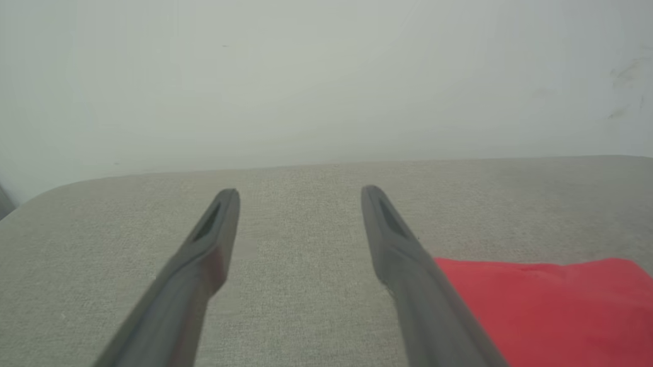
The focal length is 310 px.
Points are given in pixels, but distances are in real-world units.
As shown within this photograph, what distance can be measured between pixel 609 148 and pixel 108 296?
101.6 centimetres

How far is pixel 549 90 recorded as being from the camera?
0.651m

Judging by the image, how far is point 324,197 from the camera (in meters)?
0.405

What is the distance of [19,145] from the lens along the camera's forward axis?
2.003ft

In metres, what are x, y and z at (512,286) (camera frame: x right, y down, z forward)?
(0.148, 0.082, 0.251)

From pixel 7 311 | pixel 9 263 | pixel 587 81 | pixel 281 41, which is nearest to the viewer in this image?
pixel 7 311

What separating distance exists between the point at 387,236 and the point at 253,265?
0.241 metres

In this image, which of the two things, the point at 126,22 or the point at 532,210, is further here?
the point at 126,22

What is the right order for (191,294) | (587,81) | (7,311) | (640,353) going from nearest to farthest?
(191,294) → (640,353) → (7,311) → (587,81)

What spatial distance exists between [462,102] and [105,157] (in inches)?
30.21

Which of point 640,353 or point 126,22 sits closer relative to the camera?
point 640,353

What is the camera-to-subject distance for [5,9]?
476 mm

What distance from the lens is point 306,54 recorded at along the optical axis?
0.567 meters

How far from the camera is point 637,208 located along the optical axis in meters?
0.384

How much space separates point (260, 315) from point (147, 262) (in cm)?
13.6

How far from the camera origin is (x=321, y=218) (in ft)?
1.184

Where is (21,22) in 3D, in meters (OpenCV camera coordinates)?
(-0.538, -0.284, 0.491)

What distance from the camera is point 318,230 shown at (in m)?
0.344

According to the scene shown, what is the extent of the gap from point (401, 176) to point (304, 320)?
268 millimetres

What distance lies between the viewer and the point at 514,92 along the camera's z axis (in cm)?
64.6

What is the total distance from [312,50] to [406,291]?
565 millimetres

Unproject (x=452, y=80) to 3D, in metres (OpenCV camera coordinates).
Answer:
(0.254, -0.209, 0.619)

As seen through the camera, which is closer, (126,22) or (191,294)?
(191,294)
